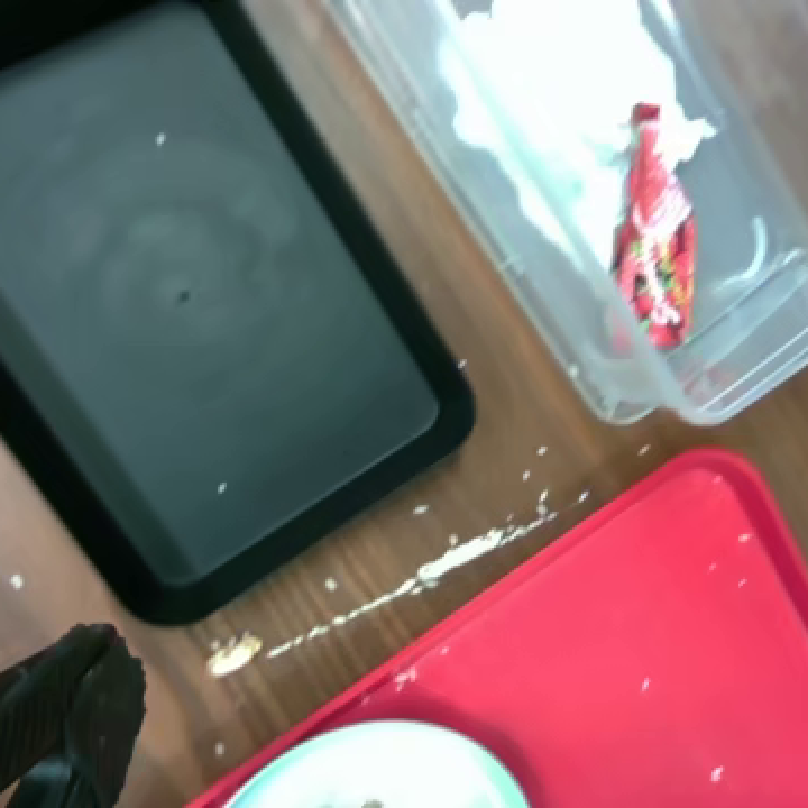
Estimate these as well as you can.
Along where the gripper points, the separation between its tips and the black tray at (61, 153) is 28.9 cm.
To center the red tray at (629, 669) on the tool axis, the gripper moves 8.5 cm right and 25.8 cm down.
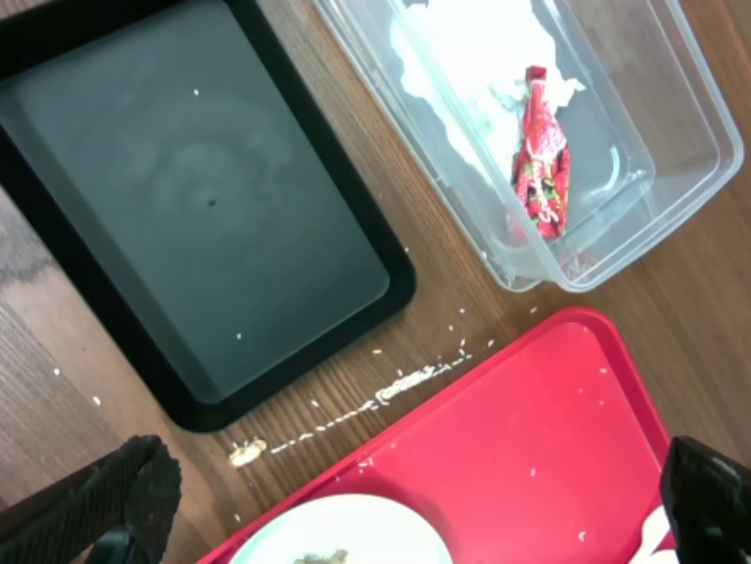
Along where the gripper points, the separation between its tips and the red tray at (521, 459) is 25.0 cm.
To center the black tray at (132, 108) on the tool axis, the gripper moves 19.5 cm left and 2.8 cm up.
